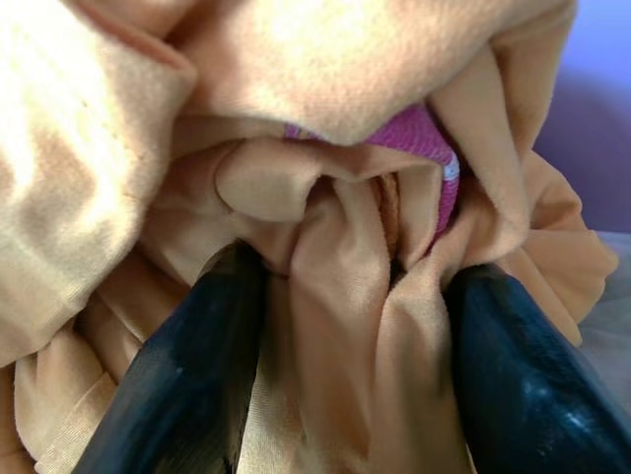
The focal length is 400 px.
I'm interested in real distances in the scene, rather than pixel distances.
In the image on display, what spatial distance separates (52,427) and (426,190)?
9.7 cm

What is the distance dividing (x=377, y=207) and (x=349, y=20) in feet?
0.112

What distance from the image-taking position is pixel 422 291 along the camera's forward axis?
2.93 inches

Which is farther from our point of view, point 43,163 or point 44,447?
point 44,447

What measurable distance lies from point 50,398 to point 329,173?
0.083 meters

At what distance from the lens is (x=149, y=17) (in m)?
0.056

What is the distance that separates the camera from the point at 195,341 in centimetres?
6.1

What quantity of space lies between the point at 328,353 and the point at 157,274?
47 millimetres

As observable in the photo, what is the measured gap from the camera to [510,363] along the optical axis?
2.41 inches

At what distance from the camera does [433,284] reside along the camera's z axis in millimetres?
75

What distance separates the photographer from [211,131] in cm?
6.3

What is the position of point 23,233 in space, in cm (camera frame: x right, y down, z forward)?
(-5.0, 0.0, 6.7)

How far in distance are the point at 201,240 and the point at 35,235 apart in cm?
3.1

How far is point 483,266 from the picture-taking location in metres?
0.077

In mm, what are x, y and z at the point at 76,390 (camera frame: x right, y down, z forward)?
(-55, 36, 91)

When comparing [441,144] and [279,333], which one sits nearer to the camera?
[441,144]

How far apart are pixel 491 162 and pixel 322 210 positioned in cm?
3.2

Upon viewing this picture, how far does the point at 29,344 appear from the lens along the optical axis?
9.1cm

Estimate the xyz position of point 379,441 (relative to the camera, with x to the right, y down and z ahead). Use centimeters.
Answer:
(1.3, 4.1, 7.9)

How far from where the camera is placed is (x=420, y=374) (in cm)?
7.4

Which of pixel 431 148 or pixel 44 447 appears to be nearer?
pixel 431 148
